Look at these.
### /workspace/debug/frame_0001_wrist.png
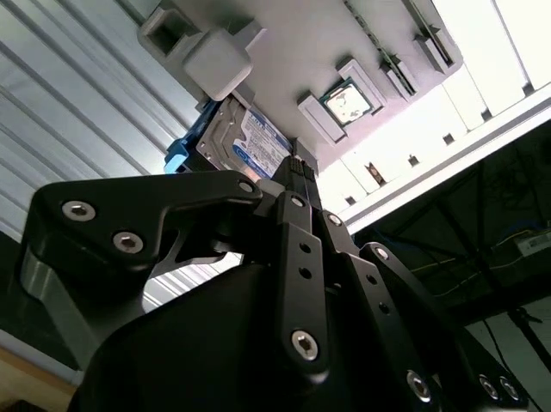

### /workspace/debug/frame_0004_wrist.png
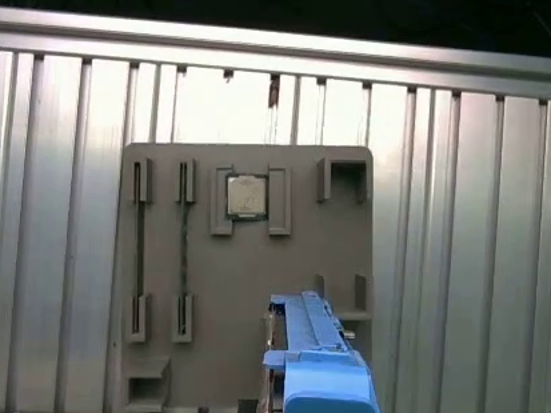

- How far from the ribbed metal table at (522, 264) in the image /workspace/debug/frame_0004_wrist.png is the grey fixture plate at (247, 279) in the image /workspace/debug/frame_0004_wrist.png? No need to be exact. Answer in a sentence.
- The real-world distance between the grey fixture plate at (247, 279) in the image /workspace/debug/frame_0004_wrist.png and the ribbed metal table at (522, 264) in the image /workspace/debug/frame_0004_wrist.png is approximately 10 in.
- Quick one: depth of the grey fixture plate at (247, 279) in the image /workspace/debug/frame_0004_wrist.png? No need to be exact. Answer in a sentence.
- Relative to the camera, the grey fixture plate at (247, 279) in the image /workspace/debug/frame_0004_wrist.png sits at a depth of 17 in.
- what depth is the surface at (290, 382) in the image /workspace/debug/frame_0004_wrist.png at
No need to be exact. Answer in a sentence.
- In camera coordinates, the surface at (290, 382) in the image /workspace/debug/frame_0004_wrist.png has a depth of 4 in.
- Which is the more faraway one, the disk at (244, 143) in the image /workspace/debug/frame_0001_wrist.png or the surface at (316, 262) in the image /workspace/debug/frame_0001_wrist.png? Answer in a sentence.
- In terms of distance to the camera, between the disk at (244, 143) in the image /workspace/debug/frame_0001_wrist.png and the surface at (316, 262) in the image /workspace/debug/frame_0001_wrist.png the larger belongs to the disk at (244, 143) in the image /workspace/debug/frame_0001_wrist.png.
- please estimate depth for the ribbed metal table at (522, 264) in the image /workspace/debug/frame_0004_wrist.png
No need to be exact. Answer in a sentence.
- From where the picture was taken, the ribbed metal table at (522, 264) in the image /workspace/debug/frame_0004_wrist.png is about 18 in away.
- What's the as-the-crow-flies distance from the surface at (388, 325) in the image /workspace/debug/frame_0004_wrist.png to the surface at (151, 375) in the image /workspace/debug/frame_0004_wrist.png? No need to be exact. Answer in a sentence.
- A string stretched from the surface at (388, 325) in the image /workspace/debug/frame_0004_wrist.png to the surface at (151, 375) in the image /workspace/debug/frame_0004_wrist.png would measure 8 in.
